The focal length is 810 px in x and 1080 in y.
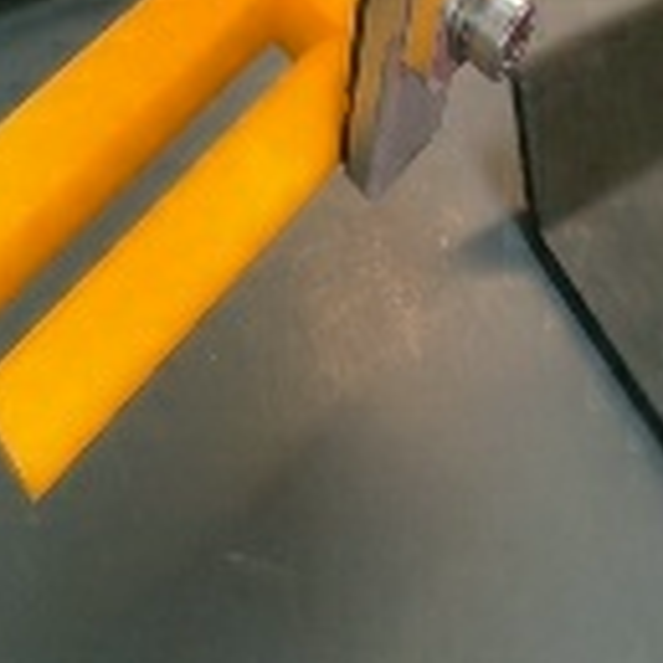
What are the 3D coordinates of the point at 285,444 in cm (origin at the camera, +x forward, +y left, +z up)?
(22.3, 1.3, -2.3)

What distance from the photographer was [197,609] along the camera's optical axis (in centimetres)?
20.2

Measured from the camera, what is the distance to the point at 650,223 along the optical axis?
0.866ft

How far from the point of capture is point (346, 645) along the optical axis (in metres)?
0.204

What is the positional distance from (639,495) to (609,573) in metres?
0.021

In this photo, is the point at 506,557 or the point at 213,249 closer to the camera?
the point at 213,249

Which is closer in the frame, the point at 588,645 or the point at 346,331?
the point at 588,645

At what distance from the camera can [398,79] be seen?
0.384ft

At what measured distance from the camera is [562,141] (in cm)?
25.3

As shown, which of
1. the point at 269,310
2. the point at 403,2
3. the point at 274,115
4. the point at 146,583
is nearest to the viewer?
the point at 403,2

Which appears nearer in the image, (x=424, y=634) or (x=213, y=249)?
(x=213, y=249)

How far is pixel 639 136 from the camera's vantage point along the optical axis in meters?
0.268

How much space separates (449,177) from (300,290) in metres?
0.062

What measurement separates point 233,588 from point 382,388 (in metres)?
0.060

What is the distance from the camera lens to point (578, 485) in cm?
23.1

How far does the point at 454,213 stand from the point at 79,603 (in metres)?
0.144

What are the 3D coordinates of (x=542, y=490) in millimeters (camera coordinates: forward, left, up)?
(228, -56, -31)

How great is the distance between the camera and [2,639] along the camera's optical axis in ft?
0.630

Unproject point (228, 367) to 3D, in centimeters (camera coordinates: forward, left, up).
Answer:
(23.0, 3.0, -0.7)

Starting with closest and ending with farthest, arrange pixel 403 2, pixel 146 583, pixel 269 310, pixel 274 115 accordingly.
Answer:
pixel 403 2, pixel 274 115, pixel 146 583, pixel 269 310

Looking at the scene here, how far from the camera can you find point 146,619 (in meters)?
0.199

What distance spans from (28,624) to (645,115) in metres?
0.217
